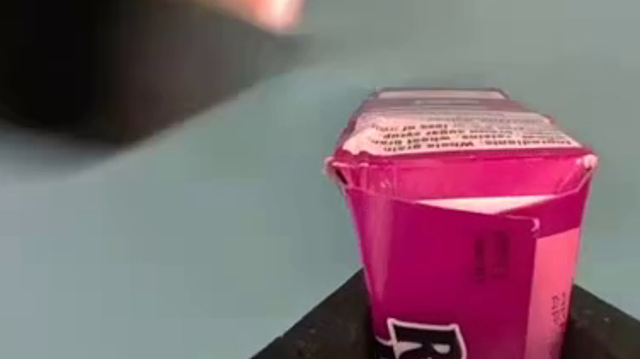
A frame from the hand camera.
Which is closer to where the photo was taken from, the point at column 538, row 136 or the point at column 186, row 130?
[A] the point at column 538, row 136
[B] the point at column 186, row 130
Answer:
A
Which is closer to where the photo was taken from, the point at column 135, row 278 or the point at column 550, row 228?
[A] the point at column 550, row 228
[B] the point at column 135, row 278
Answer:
A
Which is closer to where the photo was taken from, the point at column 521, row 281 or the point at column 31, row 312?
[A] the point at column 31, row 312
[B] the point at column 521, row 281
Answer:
B
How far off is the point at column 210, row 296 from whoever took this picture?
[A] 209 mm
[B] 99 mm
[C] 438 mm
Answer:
A
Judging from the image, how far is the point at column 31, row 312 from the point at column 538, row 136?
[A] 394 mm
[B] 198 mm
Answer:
B
